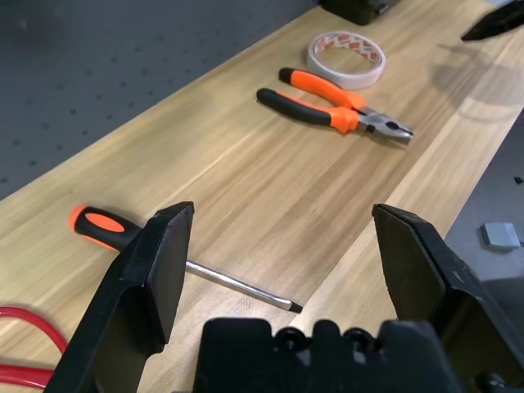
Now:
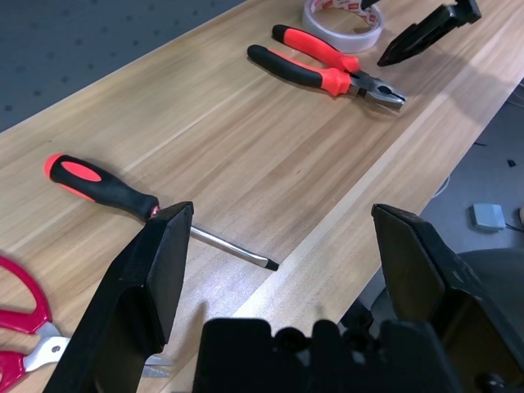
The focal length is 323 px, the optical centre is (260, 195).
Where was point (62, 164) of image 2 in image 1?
[86, 215]
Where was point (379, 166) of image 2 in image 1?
[393, 201]
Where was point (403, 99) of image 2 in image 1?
[410, 133]
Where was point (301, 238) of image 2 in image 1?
[323, 278]
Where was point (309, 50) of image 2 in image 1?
[315, 90]
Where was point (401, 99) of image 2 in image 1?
[409, 133]
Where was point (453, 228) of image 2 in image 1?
[466, 249]
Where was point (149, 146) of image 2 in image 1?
[167, 192]
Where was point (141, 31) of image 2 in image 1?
[155, 82]
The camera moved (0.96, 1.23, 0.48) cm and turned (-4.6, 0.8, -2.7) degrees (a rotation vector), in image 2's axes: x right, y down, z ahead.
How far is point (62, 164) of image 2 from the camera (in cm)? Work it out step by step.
In image 1: (86, 215)
Lens distortion: small
With the camera's turn undone = (86, 215) rotated by (4.6, -0.8, 2.7) degrees = (80, 181)
Disparity in x = 80 - 62 = 18 px
Pixels from centre = 80 - 260 = -180 px
Depth = (focal length × move right - pixels from centre × move ahead) / disparity = (323 × 0.96 - (-180) × 0.48) / 18 = (310.08 - (-86.4)) / 18 = 396.48 / 18 = 22.0 cm
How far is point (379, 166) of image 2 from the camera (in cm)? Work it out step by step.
In image 1: (393, 201)
Lens distortion: small
With the camera's turn undone = (393, 201) rotated by (4.6, -0.8, 2.7) degrees = (388, 181)
Disparity in y = 181 - 166 = 15 px
Pixels from centre = 181 - 195 = -14 px
Depth = (focal length × move down - pixels from centre × move ahead) / disparity = (323 × 1.23 - (-14) × 0.48) / 15 = (397.29 - (-6.72)) / 15 = 404.01 / 15 = 26.9 cm
